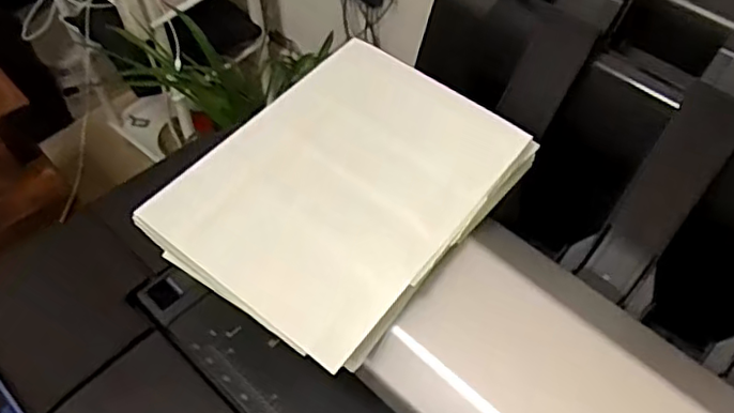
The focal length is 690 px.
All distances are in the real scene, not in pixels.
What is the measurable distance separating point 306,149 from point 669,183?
333mm

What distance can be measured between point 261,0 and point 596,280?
108.0 cm

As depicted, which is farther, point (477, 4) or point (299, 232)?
point (477, 4)

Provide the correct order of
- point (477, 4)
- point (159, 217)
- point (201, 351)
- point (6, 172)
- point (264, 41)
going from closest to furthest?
point (159, 217)
point (201, 351)
point (477, 4)
point (6, 172)
point (264, 41)

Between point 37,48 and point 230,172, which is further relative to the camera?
point 37,48

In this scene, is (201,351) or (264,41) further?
(264,41)

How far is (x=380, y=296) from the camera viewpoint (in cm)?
56.0

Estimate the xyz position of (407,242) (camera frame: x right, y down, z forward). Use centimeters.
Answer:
(3.4, 3.0, 58.6)

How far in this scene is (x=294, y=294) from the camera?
21.88 inches

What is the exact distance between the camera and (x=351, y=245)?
1.899ft

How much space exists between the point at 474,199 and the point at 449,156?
0.045 meters

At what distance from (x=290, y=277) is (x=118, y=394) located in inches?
8.82

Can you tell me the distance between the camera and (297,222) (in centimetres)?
58.2

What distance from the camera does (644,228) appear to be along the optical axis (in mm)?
654

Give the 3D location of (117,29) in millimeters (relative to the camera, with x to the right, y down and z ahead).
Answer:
(-473, -335, 1313)

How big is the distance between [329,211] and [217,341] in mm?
176

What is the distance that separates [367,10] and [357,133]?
77.0 centimetres

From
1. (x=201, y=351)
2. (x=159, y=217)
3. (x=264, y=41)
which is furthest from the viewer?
(x=264, y=41)

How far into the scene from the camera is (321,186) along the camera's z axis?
59.4cm

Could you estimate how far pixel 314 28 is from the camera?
1544 mm

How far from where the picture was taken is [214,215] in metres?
0.575

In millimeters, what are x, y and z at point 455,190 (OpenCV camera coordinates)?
(78, -14, 610)

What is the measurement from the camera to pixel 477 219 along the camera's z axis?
623 millimetres
